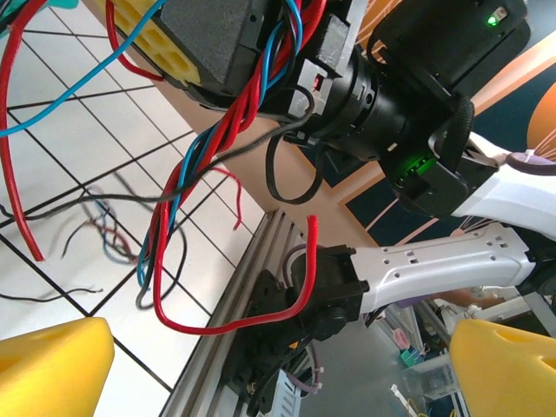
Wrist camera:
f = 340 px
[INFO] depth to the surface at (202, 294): 40.4 centimetres.
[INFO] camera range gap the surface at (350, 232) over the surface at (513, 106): 14.8 centimetres.
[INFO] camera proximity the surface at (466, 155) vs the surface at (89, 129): The surface at (466, 155).
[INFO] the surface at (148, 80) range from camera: 58.6 centimetres.
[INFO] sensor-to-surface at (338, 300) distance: 35.5 centimetres.
